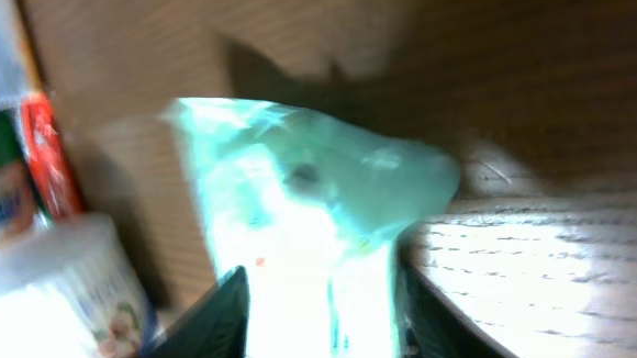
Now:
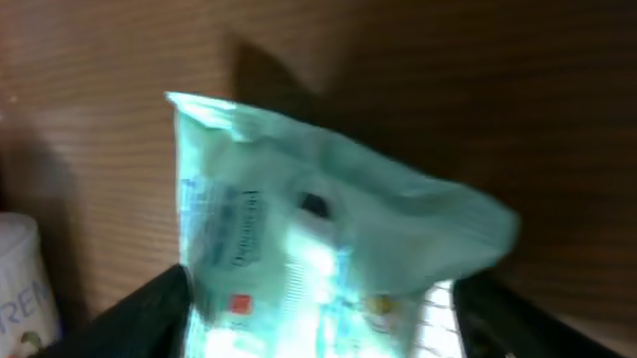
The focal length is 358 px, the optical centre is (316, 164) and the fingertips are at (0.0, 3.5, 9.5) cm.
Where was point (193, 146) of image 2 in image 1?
[204, 139]
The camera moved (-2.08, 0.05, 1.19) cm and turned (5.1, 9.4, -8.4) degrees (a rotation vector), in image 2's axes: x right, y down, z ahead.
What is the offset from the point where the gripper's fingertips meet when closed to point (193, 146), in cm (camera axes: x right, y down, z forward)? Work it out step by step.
Match in image 1: (204, 139)
Lens distortion: small
Corrected for the turn = (204, 139) rotated by (-5.1, -9.4, 8.4) degrees = (139, 149)
Disparity in x = 139 − 193 = -54 px
Pixels from centre = 139 − 316 = -177 px
Depth = (focal length × move right − pixels from centre × move ahead) / disparity = (358 × (-2.08) − (-177) × 1.19) / (-54) = (-744.64 − (-210.63)) / (-54) = -534.01 / (-54) = 9.9 cm
Right of the camera = (x − centre x) × depth / focal length = (193 − 316) × 9.9 / 358 = -3.4 cm
Down from the camera = (y − centre y) × depth / focal length = (146 − 164) × 9.9 / 358 = -0.5 cm
Offset = (right, down, depth) − fingertips = (-3.4, -0.5, 9.9) − (0.0, 3.5, 9.5) = (-3.4, -4.0, 0.4) cm
Between the fingers? no
